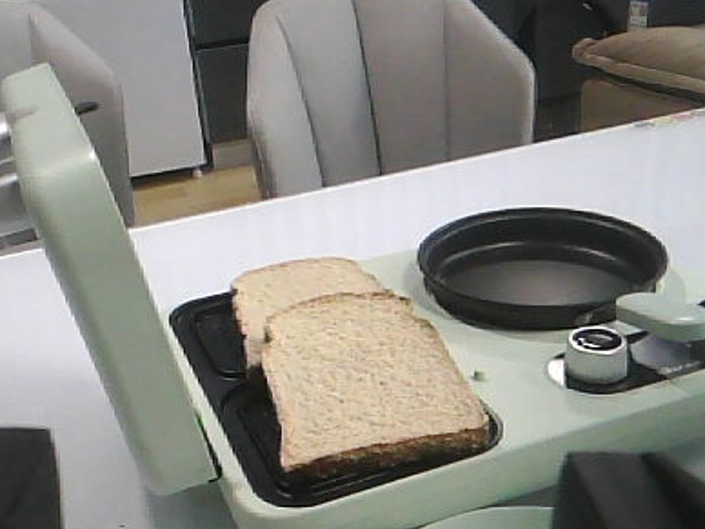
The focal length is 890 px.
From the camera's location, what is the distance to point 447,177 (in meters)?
1.009

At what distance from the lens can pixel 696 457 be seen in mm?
531

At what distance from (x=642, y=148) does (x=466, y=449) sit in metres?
0.700

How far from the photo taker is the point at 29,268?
856 millimetres

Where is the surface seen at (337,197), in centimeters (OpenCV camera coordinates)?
(-1.7, -7.4, 97.9)

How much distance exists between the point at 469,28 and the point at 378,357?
1.056m

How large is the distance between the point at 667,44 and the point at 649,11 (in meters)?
0.278

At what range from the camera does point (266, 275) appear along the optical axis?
62.1cm

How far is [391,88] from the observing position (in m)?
1.483

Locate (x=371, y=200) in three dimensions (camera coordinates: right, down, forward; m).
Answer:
(0.020, -0.068, 0.960)

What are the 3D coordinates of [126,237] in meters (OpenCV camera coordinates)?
(-0.086, -0.010, 0.335)

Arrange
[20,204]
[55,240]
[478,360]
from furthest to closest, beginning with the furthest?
[478,360] → [20,204] → [55,240]

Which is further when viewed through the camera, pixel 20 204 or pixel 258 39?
pixel 258 39

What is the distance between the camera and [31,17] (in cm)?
164.7

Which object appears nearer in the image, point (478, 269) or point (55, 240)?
point (55, 240)

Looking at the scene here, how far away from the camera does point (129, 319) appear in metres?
0.347

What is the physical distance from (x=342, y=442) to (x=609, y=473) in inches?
13.62

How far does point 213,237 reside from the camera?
892 mm

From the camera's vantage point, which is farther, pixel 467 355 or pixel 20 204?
pixel 467 355

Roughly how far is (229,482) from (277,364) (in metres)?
0.077

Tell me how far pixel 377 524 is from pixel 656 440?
16.6 centimetres

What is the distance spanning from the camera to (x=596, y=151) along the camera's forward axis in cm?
105.1

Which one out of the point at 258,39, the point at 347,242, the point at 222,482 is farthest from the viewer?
the point at 258,39
